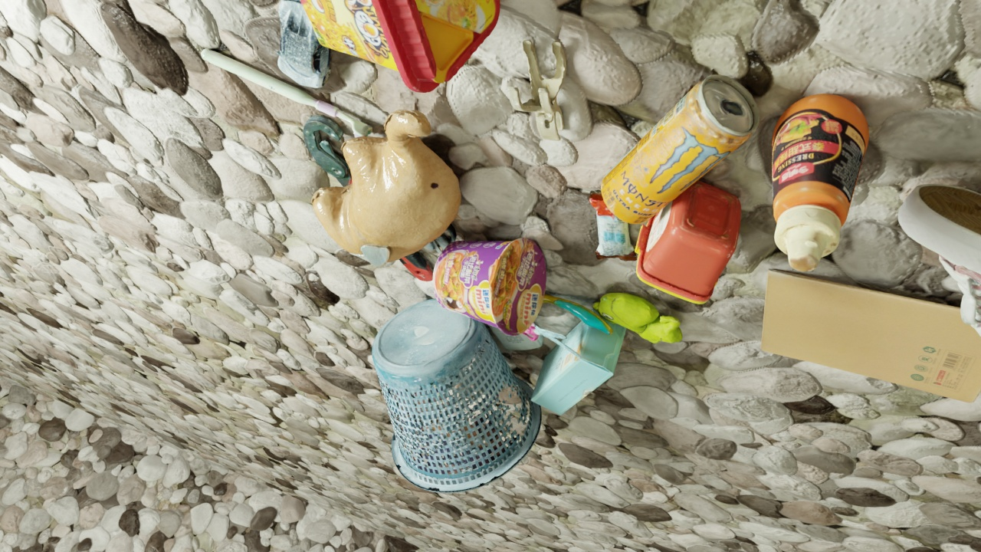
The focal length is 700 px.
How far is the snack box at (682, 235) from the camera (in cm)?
64.1
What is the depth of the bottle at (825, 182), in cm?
50.6
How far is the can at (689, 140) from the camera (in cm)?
58.9
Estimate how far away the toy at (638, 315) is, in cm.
81.8
